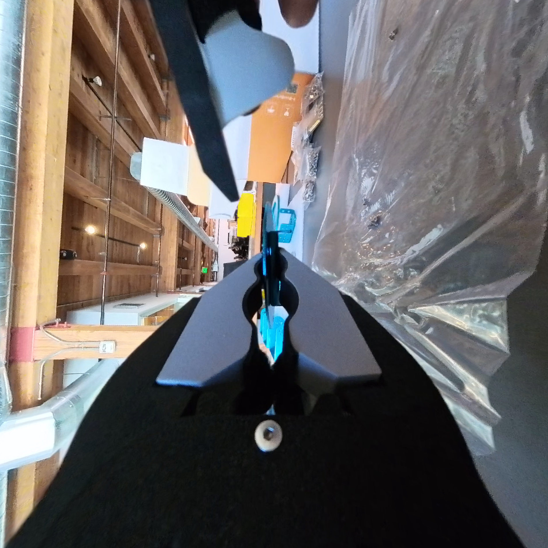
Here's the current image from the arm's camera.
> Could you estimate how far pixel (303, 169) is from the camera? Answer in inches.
13.4
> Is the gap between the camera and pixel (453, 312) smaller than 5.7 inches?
Yes.
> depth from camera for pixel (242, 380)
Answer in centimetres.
7.0
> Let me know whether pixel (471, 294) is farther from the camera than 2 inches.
Yes.
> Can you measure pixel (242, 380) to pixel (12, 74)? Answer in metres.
3.351
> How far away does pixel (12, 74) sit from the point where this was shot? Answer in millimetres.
1950
